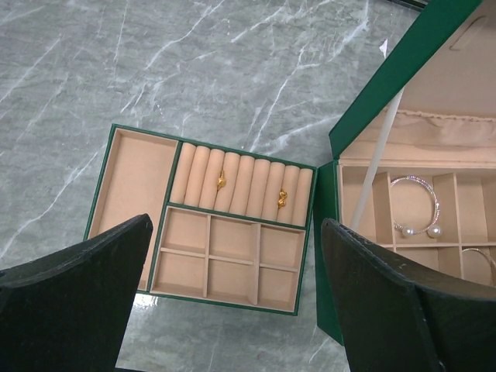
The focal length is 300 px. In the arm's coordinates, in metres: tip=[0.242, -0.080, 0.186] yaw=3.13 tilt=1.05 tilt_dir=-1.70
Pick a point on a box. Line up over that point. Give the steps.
Box: at (229, 209)
Where the gripper would land: (209, 230)
Offset right in the picture ≈ 0.020 m
Offset up in the picture ≈ 0.021 m
Picture right, in the arm's axes = (cos(yaw), sin(yaw)) = (cos(3.13), sin(3.13)) = (-1.000, 0.012)
Picture up, in the arm's axes = (-sin(yaw), cos(yaw)) = (-0.012, -1.000)
Move = offset right × picture right + offset up × picture up = 0.020 × (-1.000, 0.012) + 0.021 × (-0.012, -1.000) = (-0.020, -0.021) m
Target = tip + move = (0.242, -0.080) + (-0.020, -0.021) = (0.222, -0.101) m
Distance to move = √((-0.020)² + (-0.021)²) = 0.029 m
Lined up already (within 0.02 m)? 0.029 ≥ 0.02, so no
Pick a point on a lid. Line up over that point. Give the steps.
Lid: at (442, 60)
Where the gripper would land: (209, 230)
Offset right in the picture ≈ 0.139 m
Offset up in the picture ≈ 0.112 m
Picture right, in the arm's axes = (cos(yaw), sin(yaw)) = (cos(3.13), sin(3.13)) = (-1.000, 0.012)
Picture up, in the arm's axes = (-sin(yaw), cos(yaw)) = (-0.012, -1.000)
Move = offset right × picture right + offset up × picture up = 0.139 × (-1.000, 0.012) + 0.112 × (-0.012, -1.000) = (-0.140, -0.110) m
Target = tip + move = (0.242, -0.080) + (-0.140, -0.110) = (0.102, -0.190) m
Distance to move = √((-0.140)² + (-0.110)²) = 0.178 m
Lined up already (within 0.02 m)? 0.178 ≥ 0.02, so no
